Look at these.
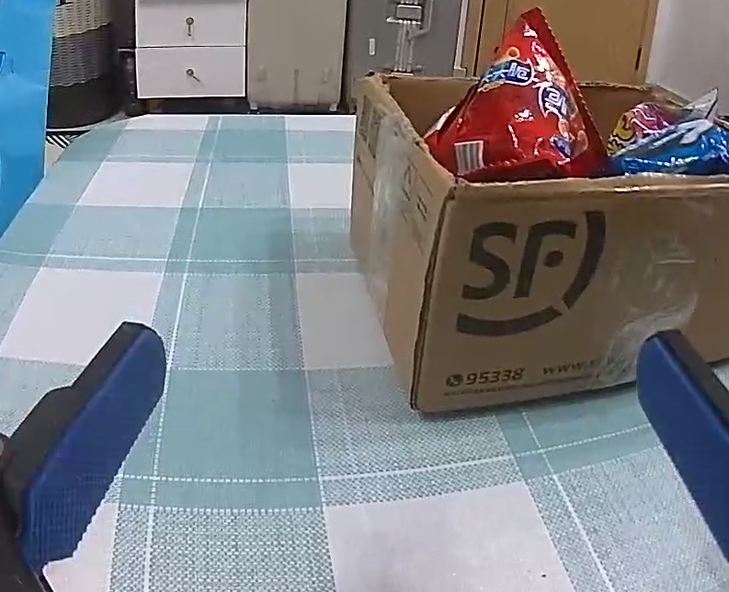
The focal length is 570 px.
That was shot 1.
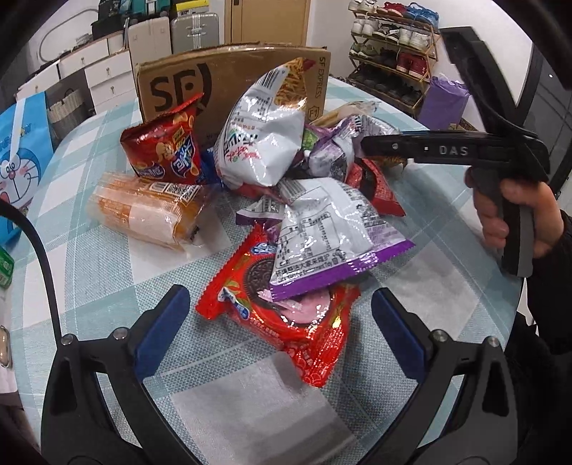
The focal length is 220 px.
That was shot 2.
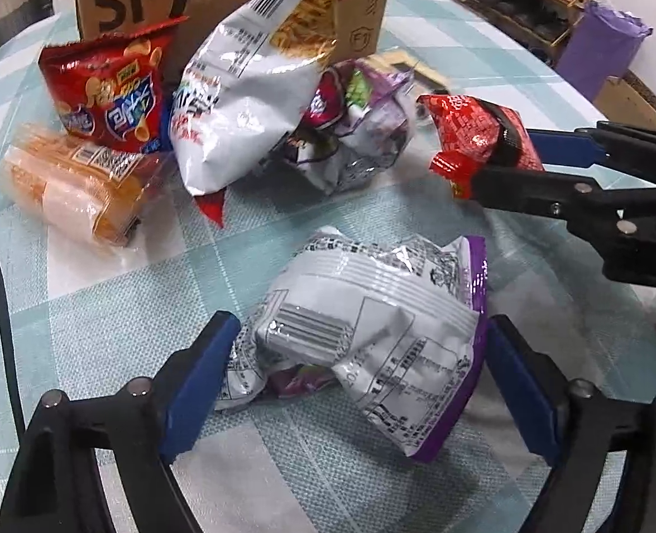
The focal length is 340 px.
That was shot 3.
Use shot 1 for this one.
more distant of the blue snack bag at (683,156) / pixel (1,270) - Pixel (1,270)
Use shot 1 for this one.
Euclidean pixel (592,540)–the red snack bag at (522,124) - 201 millimeters
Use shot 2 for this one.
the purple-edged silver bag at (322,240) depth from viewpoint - 134 millimeters
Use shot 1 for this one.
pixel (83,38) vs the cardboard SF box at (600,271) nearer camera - The cardboard SF box at (600,271)
